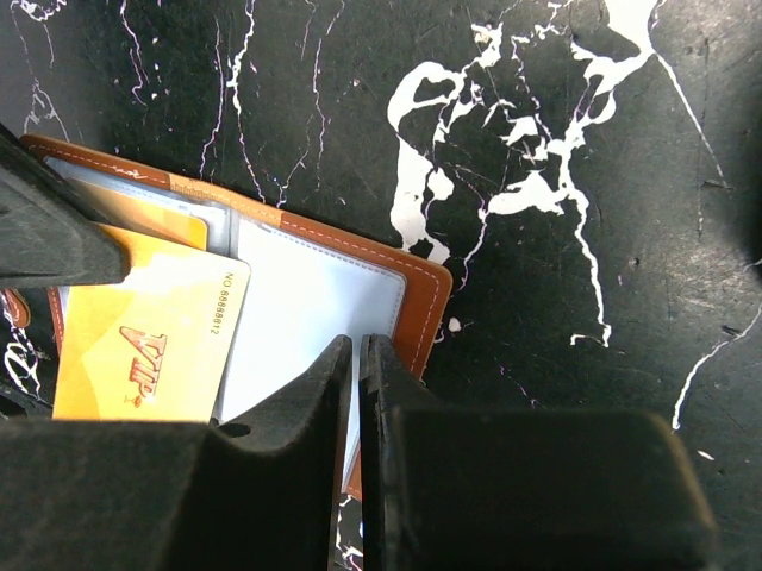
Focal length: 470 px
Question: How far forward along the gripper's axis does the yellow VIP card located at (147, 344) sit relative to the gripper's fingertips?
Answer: Approximately 10 mm.

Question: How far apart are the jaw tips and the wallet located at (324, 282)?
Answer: Approximately 22 mm.

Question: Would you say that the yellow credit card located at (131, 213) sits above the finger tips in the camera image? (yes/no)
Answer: Yes.

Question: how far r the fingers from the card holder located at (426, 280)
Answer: Approximately 31 mm.

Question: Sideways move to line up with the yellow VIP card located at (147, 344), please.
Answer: 76 mm to the left.

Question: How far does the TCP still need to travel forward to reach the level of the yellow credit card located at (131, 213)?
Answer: Approximately 38 mm.

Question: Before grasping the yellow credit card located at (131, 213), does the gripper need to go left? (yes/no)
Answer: Yes.

